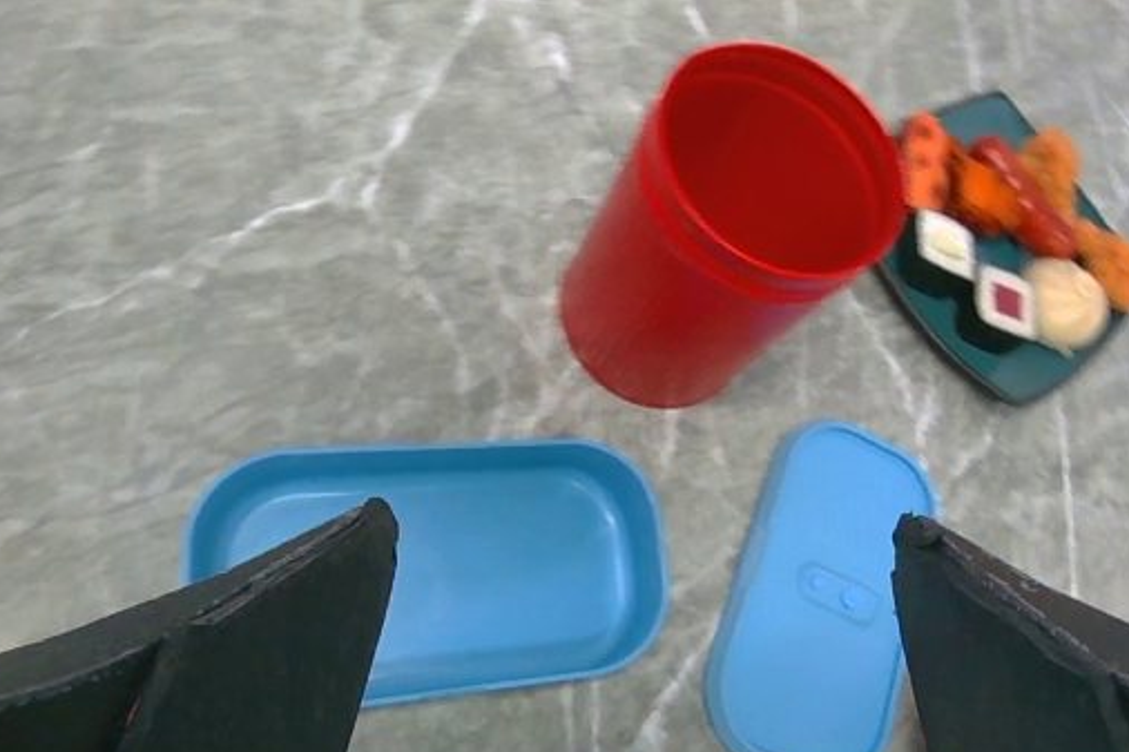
- Give me the longest visible dimension of the tall red cup at 755,197. Give it in inches. Digits only.
= 6.9
- i need the depth for the food at 1072,304
Give it in inches. Digits only.
= 20.6
- Across, is the food at 1072,304 bigger than 4 in?
= No.
- Is the breadth of the tall red cup at 755,197 smaller than 3 in?
= No.
